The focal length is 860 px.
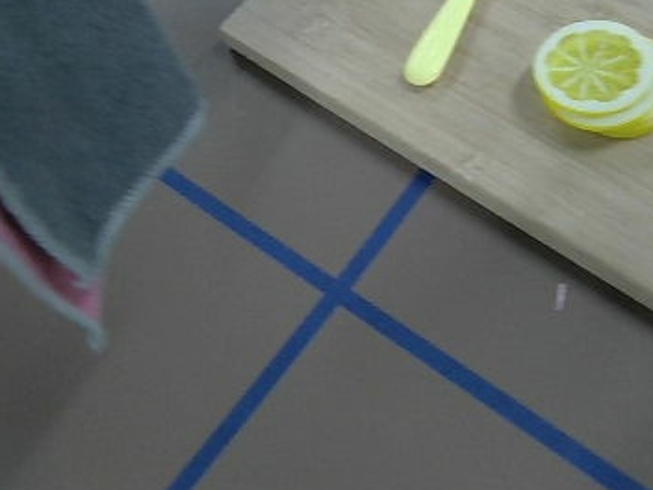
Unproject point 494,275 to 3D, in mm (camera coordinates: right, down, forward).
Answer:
(84, 15, 427)

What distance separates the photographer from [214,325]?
450mm

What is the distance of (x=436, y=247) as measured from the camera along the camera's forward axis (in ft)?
1.445

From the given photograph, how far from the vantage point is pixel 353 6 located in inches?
19.77

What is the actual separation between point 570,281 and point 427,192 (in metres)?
0.089

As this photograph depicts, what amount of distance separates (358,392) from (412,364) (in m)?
0.029

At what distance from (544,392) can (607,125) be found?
13.4 centimetres

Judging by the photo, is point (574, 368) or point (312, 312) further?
point (312, 312)

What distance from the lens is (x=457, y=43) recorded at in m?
0.472

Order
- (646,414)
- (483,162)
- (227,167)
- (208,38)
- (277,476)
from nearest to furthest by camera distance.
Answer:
(646,414) < (277,476) < (483,162) < (227,167) < (208,38)

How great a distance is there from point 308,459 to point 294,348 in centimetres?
5.6

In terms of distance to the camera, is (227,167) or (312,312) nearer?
(312,312)

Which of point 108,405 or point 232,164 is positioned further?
point 232,164

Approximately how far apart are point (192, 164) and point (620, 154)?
23.7cm

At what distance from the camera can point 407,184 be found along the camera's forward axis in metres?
0.460

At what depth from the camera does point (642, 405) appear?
0.383 m

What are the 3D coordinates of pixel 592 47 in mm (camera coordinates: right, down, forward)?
(137, -102, 432)

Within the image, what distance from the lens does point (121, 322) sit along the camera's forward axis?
464 millimetres

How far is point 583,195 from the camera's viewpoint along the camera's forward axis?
0.418 meters

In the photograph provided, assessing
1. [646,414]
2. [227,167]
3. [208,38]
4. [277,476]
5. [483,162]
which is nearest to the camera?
[646,414]

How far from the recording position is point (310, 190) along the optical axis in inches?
18.59

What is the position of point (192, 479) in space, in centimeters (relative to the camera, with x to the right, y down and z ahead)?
(-6.4, 11.2, 41.8)
